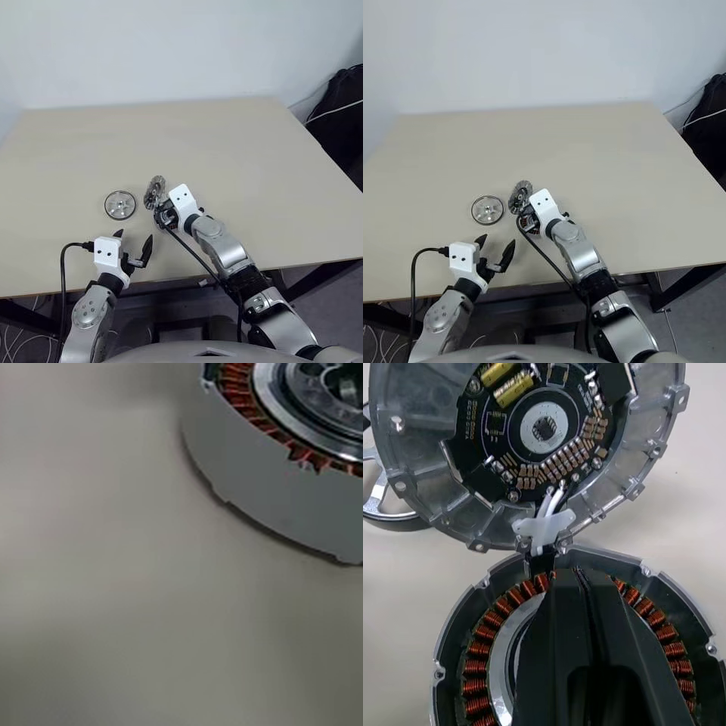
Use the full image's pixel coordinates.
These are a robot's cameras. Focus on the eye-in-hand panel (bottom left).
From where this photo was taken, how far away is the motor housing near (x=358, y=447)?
approximately 17.8 centimeters

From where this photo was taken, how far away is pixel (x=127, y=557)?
approximately 17.1 centimeters

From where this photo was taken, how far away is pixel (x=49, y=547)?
approximately 16.7 centimeters

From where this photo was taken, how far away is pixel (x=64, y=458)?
approximately 18.9 centimeters

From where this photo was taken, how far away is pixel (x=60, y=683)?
approximately 14.0 centimeters

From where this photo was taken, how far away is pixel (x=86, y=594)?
approximately 16.0 centimeters

